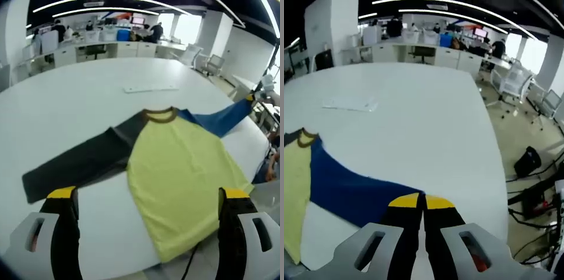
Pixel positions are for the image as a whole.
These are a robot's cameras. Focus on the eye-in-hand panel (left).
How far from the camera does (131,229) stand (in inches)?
8.12

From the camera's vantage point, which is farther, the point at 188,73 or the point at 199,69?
the point at 199,69

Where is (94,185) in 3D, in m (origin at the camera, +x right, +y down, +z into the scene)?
(-0.106, 0.105, 0.257)

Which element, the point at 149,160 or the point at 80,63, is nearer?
the point at 149,160

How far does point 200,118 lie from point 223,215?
1.513ft

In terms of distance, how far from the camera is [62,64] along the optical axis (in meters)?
1.59

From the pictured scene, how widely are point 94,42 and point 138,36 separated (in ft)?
2.87

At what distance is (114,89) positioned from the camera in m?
0.52

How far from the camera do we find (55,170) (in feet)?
0.84

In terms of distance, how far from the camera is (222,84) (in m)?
3.29

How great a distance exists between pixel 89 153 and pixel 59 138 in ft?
0.40

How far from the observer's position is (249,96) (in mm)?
390

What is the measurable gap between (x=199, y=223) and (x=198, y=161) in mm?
178

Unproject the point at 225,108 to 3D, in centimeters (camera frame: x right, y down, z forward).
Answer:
(39.6, -14.3, 45.9)

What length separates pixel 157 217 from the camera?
22.6 cm

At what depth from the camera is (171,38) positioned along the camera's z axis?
11.009 ft

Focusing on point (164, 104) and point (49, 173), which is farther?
point (164, 104)
